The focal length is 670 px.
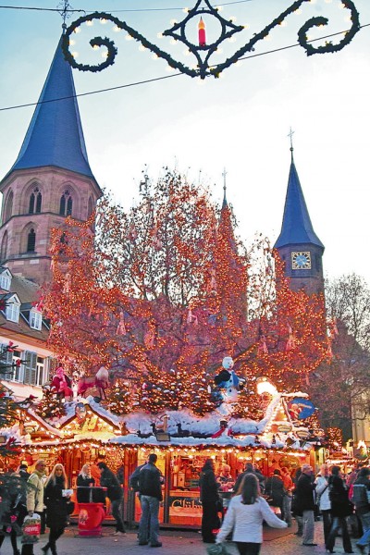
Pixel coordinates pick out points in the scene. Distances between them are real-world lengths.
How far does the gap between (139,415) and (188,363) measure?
9147 millimetres

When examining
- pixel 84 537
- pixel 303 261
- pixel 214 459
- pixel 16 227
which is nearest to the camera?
pixel 84 537

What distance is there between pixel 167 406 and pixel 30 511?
17.7 ft

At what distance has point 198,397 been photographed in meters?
15.6

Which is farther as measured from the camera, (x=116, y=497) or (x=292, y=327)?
(x=292, y=327)

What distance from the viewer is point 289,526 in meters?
16.1

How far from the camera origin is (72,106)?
56.9 metres

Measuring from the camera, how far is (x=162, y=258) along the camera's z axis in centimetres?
2475

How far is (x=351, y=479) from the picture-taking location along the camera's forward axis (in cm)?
1409

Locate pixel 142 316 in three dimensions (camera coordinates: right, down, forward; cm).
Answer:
(-151, 141, 2409)

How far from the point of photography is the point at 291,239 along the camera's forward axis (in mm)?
67062

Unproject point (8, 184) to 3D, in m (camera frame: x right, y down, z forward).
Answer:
(-14.64, -7.73, 55.97)

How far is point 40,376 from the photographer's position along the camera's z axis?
1404 inches

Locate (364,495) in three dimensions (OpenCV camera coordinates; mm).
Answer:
(2955, 3578, 11062)

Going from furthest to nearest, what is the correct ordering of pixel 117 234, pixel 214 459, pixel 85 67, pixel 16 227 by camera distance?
pixel 16 227, pixel 117 234, pixel 214 459, pixel 85 67

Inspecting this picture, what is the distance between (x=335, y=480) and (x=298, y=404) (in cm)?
853

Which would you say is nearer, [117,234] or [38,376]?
[117,234]

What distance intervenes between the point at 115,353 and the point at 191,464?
12.3 metres

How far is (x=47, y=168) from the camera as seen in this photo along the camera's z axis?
53.5 meters

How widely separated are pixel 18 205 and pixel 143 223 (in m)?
31.2

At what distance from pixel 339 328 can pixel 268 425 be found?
81.8ft

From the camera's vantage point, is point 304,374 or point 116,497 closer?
point 116,497

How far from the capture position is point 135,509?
14.8m
